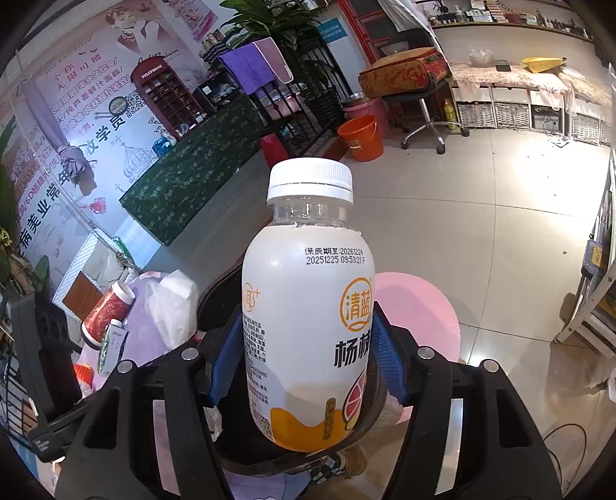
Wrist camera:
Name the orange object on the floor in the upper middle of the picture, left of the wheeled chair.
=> A bucket
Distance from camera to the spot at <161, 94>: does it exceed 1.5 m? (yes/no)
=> Yes
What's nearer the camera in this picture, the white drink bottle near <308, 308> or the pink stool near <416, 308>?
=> The white drink bottle
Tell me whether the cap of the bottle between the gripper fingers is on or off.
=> The cap is on the bottle.
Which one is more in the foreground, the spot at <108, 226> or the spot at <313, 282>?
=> The spot at <313, 282>
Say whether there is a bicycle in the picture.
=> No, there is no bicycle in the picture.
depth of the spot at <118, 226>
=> About 2.03 m
